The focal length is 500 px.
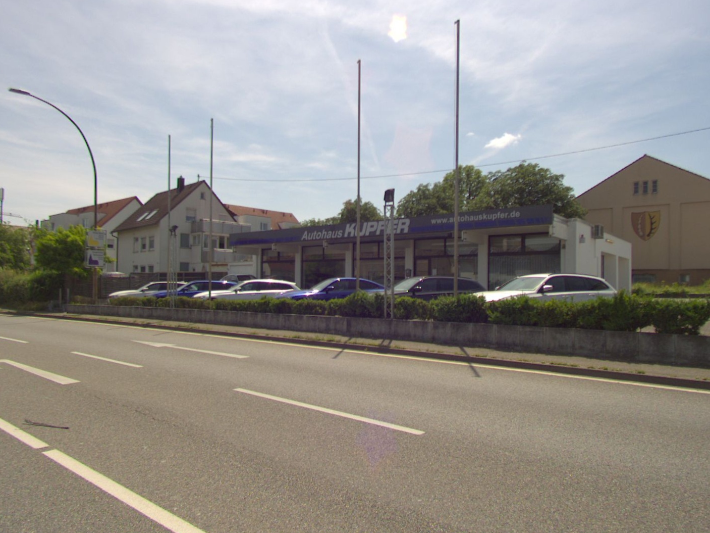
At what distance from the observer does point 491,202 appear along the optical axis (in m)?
45.8

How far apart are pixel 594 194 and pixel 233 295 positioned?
43.5m

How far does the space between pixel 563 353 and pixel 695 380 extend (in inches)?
98.8

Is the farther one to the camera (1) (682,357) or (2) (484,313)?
(2) (484,313)

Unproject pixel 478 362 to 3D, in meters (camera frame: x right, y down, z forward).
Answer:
(2.15, 1.63, 8.83)

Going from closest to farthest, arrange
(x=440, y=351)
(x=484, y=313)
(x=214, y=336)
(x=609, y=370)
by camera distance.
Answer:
(x=609, y=370)
(x=440, y=351)
(x=484, y=313)
(x=214, y=336)

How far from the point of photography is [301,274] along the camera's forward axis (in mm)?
30954

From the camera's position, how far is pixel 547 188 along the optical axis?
146ft

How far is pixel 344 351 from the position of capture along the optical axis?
1062 cm

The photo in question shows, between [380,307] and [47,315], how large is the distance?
2003cm

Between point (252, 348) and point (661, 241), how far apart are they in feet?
158

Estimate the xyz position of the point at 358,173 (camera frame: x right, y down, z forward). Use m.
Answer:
(0.08, -2.44, 13.65)

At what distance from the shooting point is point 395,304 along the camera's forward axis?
40.2 feet

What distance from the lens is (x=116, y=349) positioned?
37.6ft

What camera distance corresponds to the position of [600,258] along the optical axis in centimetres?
2428

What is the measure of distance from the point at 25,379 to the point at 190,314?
9855 millimetres

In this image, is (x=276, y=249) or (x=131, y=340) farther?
(x=276, y=249)

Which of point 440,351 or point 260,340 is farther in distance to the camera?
point 260,340

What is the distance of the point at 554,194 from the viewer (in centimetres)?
4426

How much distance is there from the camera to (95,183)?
2374 centimetres

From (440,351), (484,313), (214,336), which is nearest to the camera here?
(440,351)

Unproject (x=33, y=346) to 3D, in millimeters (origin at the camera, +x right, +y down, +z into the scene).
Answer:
(-7897, 1908, 12011)

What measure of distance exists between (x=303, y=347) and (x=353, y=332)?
66.2 inches
